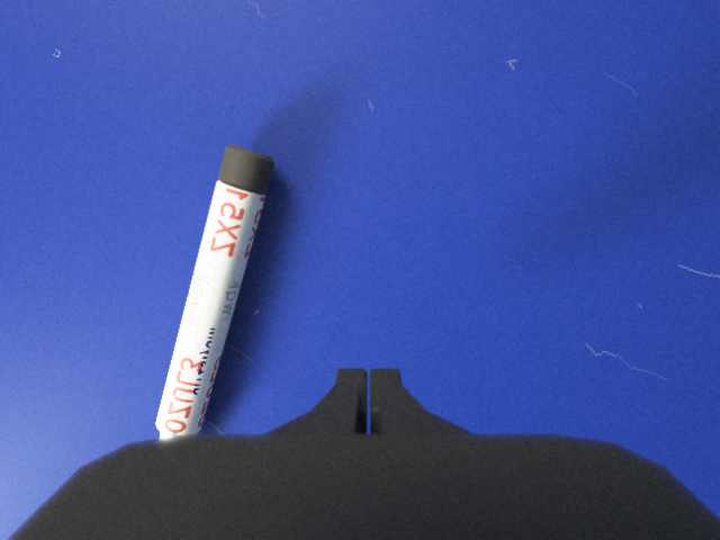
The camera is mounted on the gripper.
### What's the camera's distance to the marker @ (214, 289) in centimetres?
about 11.1 centimeters

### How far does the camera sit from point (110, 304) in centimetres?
about 12.6 centimeters

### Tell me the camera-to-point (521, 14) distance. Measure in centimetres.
about 10.9 centimeters

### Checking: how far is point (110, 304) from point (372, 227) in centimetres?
about 8.2 centimeters

